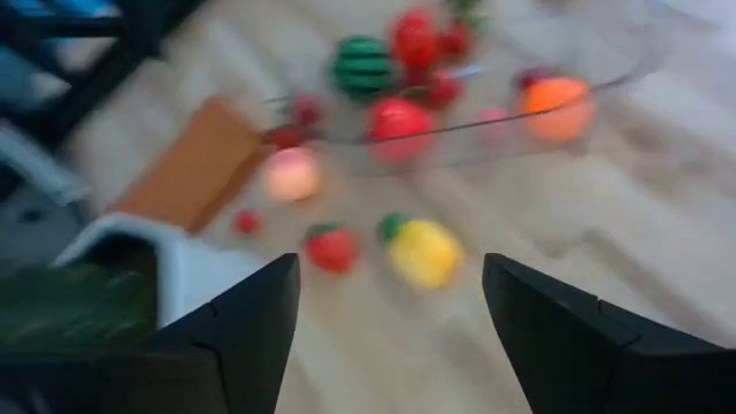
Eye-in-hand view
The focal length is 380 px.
How far is the red tomato-like toy at (330,243) in front of your fingers, counting only the gripper's forward direction? I need it in millimeters. Leave out the unit.
Answer: 195
Work out how far left or right the red tomato-like toy at (330,243) is from the claw. I need it in millimeters.
Answer: left by 42
